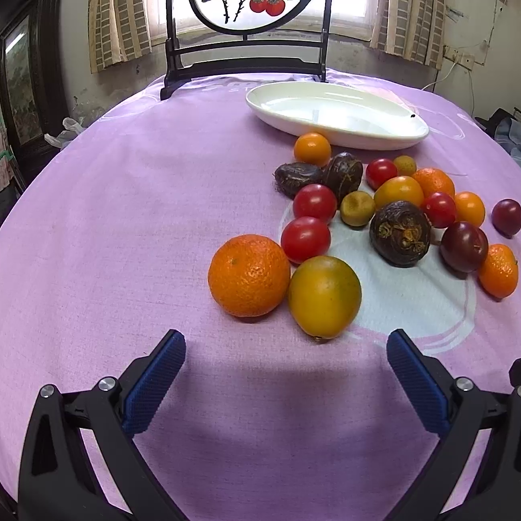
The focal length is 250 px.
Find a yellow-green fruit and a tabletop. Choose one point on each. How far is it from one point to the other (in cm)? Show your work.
Yellow-green fruit: pixel (324, 297), depth: about 11.1 cm
Tabletop: pixel (109, 209), depth: about 18.3 cm
Gap in the image plane: about 19.4 cm
Depth gap = 18.3 - 11.1 = 7.2 cm
Distance = sqrt(gap in the image plane^2 + depth gap^2) = sqrt(19.4^2 + 7.2^2) = 20.7 cm
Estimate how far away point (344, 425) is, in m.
0.100
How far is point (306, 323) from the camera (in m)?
0.115
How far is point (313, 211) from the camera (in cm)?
16.1
